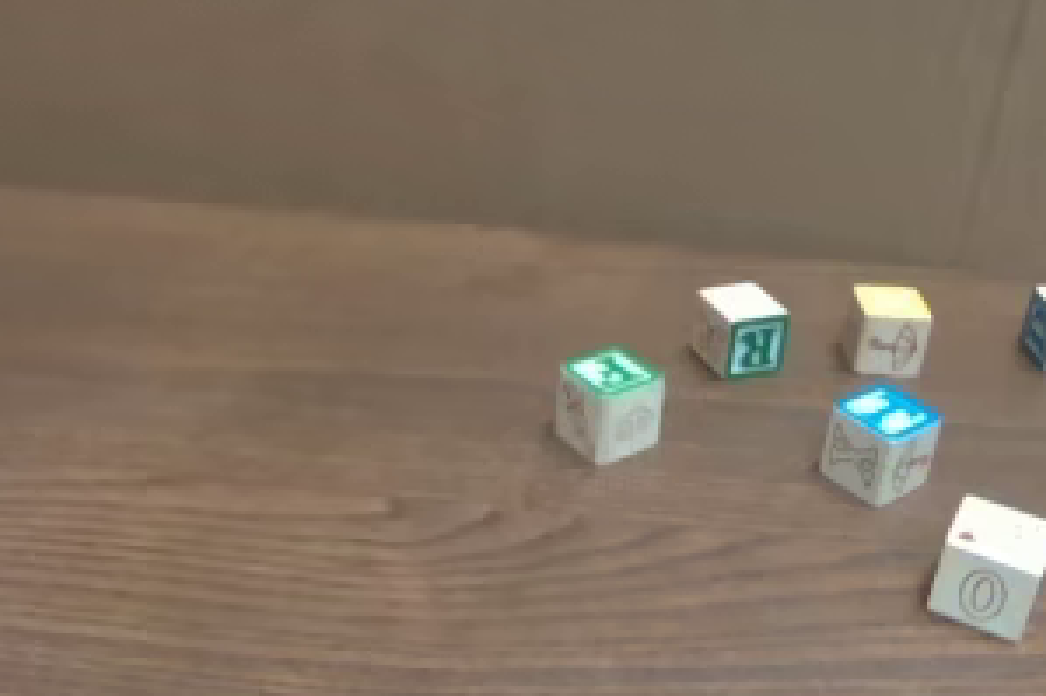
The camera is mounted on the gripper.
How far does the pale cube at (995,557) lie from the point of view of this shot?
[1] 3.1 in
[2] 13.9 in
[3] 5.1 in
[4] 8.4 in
[2]
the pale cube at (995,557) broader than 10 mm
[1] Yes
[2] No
[1]
